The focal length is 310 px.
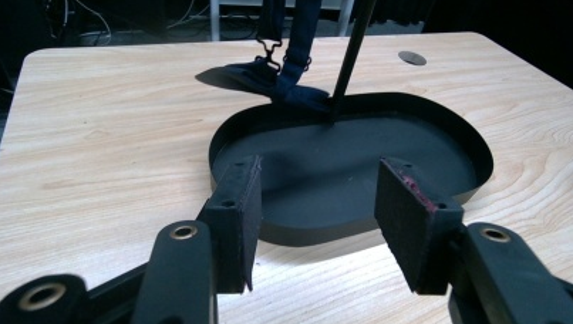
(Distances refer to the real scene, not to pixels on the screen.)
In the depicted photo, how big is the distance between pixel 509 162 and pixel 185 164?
1.216 ft

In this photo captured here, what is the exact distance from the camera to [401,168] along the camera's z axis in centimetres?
9.3

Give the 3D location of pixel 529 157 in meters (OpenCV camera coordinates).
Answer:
(0.303, -0.006, 0.378)

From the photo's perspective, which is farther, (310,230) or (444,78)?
(444,78)

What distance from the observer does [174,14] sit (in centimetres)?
180.3

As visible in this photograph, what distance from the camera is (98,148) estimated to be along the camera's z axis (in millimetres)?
293

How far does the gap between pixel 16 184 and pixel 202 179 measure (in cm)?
14.9

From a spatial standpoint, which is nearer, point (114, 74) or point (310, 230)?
point (310, 230)

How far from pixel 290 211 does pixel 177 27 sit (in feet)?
6.05

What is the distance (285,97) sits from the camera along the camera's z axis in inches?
9.66

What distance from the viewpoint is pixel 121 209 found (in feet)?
0.83

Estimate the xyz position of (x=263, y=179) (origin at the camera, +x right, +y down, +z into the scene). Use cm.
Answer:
(-2.1, 1.7, 29.4)

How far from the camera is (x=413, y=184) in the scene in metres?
0.08

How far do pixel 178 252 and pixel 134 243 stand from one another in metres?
0.20

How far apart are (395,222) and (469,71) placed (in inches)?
21.29

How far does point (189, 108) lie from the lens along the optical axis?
351 millimetres

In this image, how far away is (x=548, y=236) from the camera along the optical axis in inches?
11.59

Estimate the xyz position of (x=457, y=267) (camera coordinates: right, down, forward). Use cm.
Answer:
(3.9, 2.4, 7.0)

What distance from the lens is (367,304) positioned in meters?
0.23

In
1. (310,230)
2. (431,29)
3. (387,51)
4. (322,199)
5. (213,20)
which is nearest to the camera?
(310,230)

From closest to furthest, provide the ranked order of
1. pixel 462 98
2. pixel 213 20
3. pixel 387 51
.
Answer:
pixel 462 98 < pixel 387 51 < pixel 213 20

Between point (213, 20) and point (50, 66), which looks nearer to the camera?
point (50, 66)

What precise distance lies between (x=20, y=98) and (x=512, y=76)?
0.71 metres
